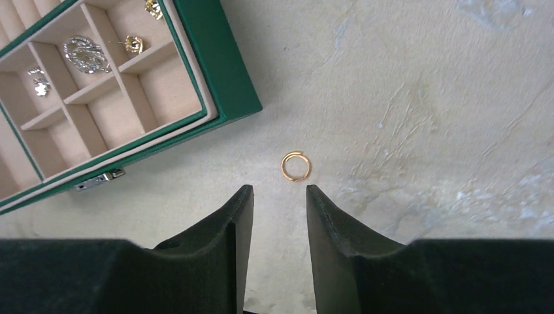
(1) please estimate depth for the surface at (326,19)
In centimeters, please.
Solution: 17.8 cm, roughly.
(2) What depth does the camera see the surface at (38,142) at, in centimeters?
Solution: I'd say 20.0 cm.
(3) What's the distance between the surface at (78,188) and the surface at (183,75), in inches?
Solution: Somewhere around 4.4 in.
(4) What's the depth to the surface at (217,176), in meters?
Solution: 0.229 m or so.
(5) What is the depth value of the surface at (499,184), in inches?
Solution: Roughly 6.9 in from the viewpoint.
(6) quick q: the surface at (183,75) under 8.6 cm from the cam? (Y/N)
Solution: N
